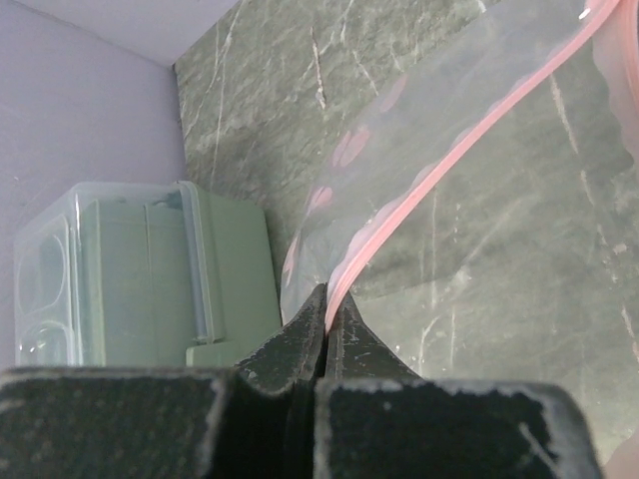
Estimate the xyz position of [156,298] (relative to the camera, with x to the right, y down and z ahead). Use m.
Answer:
(-0.149, 0.055, 0.408)

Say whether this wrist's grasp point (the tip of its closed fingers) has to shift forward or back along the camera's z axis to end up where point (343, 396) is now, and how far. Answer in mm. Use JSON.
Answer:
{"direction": "back", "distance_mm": 116}

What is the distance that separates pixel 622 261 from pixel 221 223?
0.366m

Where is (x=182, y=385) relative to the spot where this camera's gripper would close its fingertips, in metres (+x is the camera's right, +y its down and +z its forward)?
(-0.016, -0.007, -0.115)

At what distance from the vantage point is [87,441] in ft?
0.105

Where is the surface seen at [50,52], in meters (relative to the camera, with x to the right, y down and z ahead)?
(-0.359, -0.251, 0.602)

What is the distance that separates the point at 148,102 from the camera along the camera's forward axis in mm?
696

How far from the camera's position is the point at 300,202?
1.650ft

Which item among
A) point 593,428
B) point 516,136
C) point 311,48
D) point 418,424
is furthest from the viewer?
point 311,48

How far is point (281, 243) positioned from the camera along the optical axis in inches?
20.46

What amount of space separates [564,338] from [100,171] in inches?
23.30

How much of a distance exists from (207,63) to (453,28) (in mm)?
396

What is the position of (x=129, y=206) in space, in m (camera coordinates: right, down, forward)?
(-0.176, -0.031, 0.414)

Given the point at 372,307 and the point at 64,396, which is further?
the point at 372,307

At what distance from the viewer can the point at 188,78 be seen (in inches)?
26.73

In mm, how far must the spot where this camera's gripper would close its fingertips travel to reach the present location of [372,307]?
285

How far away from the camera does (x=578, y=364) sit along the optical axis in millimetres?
300

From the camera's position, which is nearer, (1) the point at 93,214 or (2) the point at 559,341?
(2) the point at 559,341

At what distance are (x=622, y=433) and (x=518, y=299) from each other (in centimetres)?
11.3

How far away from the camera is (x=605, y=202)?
0.965ft

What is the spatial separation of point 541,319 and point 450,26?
0.270 m

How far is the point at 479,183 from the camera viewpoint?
14.11 inches

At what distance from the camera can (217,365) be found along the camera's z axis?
40.6cm

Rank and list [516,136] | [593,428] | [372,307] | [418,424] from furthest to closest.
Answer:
[372,307], [516,136], [593,428], [418,424]

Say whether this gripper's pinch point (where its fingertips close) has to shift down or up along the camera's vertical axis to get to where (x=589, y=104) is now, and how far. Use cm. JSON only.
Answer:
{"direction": "up", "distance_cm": 11.9}

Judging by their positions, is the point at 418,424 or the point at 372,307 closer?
the point at 418,424

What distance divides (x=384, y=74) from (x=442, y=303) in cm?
23.5
